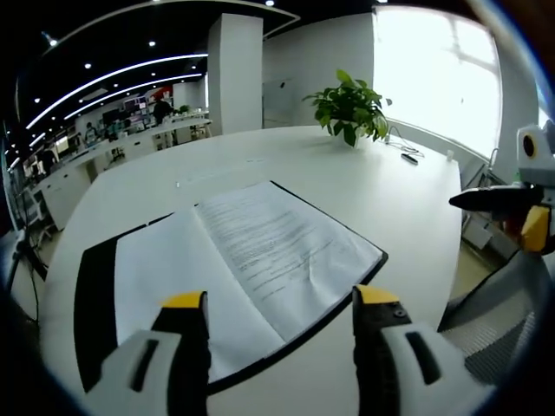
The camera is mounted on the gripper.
Which of pixel (x=287, y=54) and pixel (x=417, y=170) is the camera farther from? Reply in plain English. -> Looking at pixel (x=287, y=54) and pixel (x=417, y=170), the one further back is pixel (x=287, y=54).
Is pixel (x=267, y=107) in front of pixel (x=411, y=120), as seen from the camera? Answer yes or no. -> no
please estimate depth for pixel (x=425, y=263)
Reply in plain English. -> Along the camera's viewing axis, pixel (x=425, y=263) is 22.1 centimetres out.
Estimate depth: pixel (x=249, y=178). Reply in plain English. -> Relative to the camera, pixel (x=249, y=178) sits at a depth of 46.5 centimetres.
